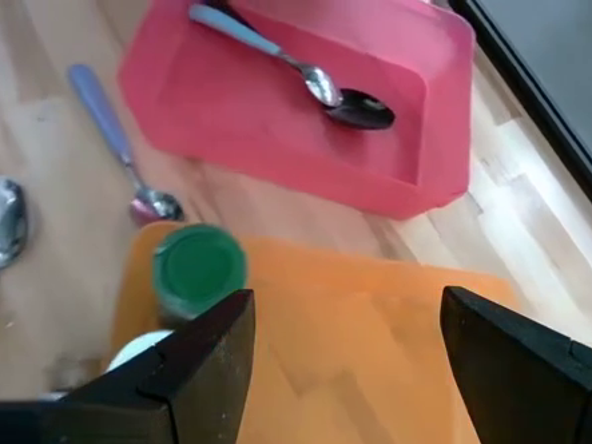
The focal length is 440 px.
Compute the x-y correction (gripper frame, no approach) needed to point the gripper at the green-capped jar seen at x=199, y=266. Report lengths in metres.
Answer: 0.067 metres left, 0.029 metres down
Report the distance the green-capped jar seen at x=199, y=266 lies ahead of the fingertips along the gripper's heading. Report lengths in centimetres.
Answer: 9.2 centimetres
